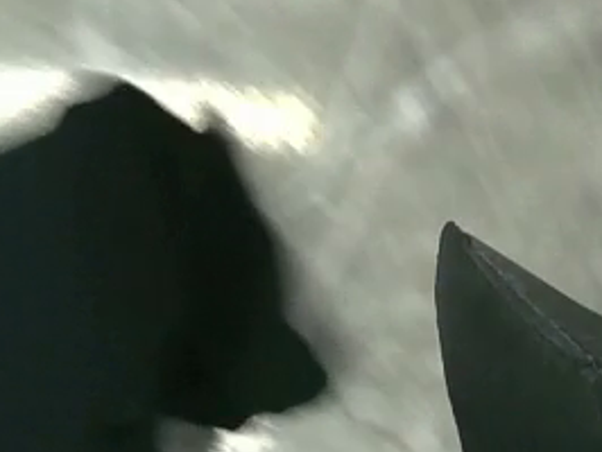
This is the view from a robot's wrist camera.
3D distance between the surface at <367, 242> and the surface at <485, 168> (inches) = 2.3
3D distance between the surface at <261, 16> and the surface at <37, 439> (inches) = 8.9
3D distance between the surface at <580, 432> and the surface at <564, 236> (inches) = 11.7
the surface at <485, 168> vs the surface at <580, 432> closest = surface at <580, 432>
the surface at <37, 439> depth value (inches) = 16.8
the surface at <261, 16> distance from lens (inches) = 15.5
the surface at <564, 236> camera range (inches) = 14.7
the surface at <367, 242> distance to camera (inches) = 15.4
